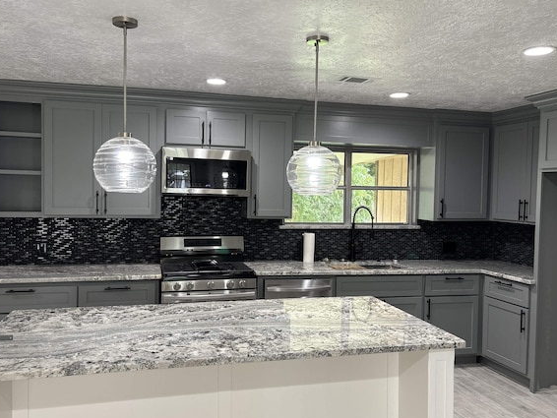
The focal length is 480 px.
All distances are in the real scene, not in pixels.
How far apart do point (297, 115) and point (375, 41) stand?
1.78 metres

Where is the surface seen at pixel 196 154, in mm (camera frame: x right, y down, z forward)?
(-687, -452, 3962)

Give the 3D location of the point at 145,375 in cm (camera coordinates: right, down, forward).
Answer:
(-56, 70, 199)

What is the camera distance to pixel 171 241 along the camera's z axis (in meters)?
4.30

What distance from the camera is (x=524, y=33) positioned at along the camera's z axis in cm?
245

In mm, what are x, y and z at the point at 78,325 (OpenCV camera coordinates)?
(-919, 533, 2160)

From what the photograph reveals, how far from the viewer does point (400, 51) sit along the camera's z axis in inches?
110

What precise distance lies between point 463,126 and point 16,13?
396cm

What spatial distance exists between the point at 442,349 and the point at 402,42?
1.62 meters

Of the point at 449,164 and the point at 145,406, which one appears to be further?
the point at 449,164

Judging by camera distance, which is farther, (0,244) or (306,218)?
(306,218)

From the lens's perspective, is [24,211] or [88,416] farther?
[24,211]

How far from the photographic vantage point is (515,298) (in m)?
4.07

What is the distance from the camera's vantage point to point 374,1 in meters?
2.08

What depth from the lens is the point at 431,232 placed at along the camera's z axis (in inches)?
199

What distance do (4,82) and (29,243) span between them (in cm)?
135

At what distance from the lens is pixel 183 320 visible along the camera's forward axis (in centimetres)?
228

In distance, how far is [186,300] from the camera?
374 centimetres

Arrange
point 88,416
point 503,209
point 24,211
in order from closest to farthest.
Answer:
point 88,416 < point 24,211 < point 503,209

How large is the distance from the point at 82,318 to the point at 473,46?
252 cm

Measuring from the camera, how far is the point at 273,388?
216cm

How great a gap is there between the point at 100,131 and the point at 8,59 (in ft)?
3.08

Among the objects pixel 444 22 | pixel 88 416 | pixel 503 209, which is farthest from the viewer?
pixel 503 209
